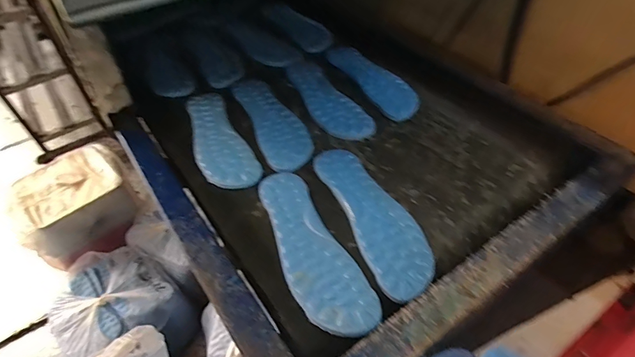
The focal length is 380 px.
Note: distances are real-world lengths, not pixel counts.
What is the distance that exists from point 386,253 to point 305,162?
18.9 centimetres

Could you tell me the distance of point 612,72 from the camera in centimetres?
54.5

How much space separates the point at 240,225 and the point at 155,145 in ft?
0.680

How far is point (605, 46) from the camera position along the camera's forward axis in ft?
1.775

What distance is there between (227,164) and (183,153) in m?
0.074

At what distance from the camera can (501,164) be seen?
0.555 m

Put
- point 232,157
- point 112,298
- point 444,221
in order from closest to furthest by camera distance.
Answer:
point 444,221, point 232,157, point 112,298

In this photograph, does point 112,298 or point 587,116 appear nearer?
point 587,116

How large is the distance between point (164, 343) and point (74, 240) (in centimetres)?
45.7

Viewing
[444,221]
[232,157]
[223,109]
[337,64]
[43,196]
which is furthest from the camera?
[43,196]

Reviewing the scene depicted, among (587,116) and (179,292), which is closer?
(587,116)

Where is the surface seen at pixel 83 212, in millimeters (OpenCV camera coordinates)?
(-629, 93, 1016)

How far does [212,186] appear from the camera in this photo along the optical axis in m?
0.550

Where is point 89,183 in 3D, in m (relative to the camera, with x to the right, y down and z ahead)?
(-0.639, 0.015, 1.062)

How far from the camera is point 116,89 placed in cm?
58.6

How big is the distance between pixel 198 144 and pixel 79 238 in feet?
2.284

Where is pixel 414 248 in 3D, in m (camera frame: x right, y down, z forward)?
(0.116, 0.084, 0.452)

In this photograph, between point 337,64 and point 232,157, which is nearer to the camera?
point 232,157

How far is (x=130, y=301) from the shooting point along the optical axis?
0.934 m

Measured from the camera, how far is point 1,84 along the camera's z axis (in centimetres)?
130.5

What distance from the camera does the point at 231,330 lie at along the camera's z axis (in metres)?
0.394

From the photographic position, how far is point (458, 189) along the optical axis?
524mm

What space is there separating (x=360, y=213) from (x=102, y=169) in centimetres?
88.7
